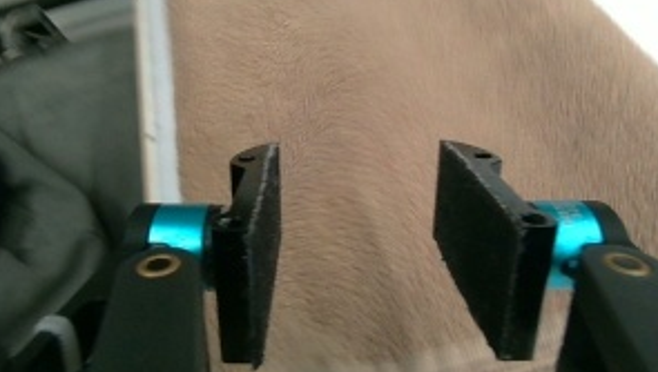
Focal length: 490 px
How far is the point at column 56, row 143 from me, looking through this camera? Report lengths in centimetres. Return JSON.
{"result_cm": 35.7}

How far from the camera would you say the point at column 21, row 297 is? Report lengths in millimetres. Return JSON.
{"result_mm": 289}

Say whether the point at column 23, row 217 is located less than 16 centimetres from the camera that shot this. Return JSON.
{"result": false}

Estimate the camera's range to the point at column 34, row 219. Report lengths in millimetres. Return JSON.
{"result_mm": 325}

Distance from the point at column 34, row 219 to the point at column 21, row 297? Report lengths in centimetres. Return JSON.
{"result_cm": 6.0}

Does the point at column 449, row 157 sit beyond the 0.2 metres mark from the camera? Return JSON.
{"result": false}

